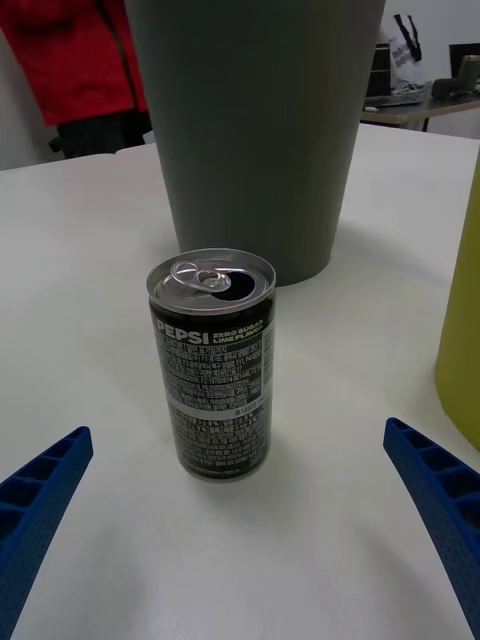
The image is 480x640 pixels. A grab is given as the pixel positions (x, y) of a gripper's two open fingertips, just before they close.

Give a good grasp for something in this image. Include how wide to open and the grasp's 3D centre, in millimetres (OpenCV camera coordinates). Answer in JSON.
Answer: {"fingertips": [[129, 339], [294, 330]], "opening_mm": 74, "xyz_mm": [-10, 5, 176]}

